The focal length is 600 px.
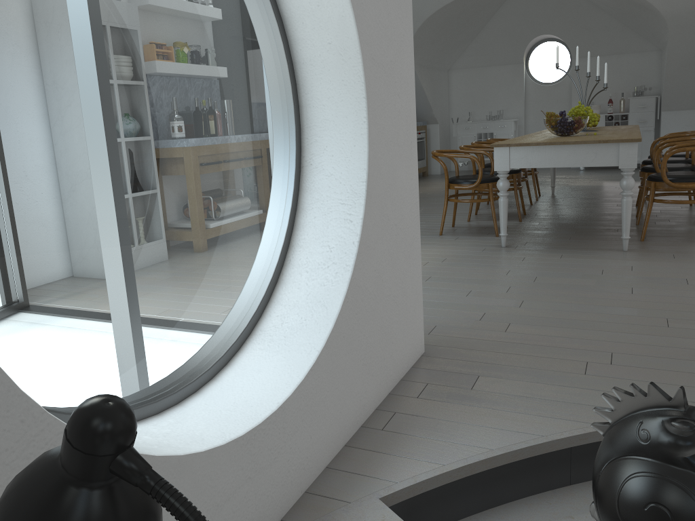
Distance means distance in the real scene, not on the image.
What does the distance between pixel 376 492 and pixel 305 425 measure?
0.89 feet

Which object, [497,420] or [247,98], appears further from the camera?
[247,98]

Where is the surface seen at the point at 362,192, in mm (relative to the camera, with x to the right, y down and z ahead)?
(49, -170, 2035)

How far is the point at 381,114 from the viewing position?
2.13 meters

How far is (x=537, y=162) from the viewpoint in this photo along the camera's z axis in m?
4.40

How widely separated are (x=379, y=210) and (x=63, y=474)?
164 cm

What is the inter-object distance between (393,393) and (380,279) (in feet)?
1.50

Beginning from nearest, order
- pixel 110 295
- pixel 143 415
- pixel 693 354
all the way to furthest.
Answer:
1. pixel 143 415
2. pixel 693 354
3. pixel 110 295

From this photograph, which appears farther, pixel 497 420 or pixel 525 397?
pixel 525 397

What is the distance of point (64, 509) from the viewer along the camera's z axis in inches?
22.4

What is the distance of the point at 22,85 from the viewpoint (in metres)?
18.1

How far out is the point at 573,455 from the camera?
1.92 meters

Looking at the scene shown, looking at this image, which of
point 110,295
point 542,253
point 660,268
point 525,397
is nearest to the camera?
point 525,397

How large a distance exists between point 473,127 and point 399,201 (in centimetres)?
876

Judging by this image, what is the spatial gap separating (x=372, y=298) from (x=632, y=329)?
56.2 inches

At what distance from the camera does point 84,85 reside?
16.8m

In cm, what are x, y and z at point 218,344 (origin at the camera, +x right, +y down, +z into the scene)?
(-374, 297, 1740)

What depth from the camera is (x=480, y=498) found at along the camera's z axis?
182 cm

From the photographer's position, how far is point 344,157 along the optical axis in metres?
2.07

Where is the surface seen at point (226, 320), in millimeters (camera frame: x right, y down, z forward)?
(-3537, 2281, 17565)

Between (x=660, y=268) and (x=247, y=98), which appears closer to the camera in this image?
(x=660, y=268)

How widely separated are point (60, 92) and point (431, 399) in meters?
19.3

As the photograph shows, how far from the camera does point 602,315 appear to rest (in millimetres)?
2992
